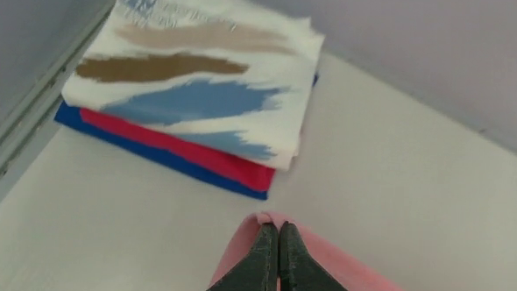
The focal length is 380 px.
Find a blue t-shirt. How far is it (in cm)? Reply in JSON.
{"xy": [159, 154], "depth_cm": 41.9}
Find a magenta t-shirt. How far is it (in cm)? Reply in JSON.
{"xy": [242, 171], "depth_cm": 40.3}
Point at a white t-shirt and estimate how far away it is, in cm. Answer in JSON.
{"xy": [194, 88], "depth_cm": 37.9}
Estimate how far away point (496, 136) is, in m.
0.558
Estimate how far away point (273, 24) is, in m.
0.442
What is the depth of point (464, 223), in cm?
49.6
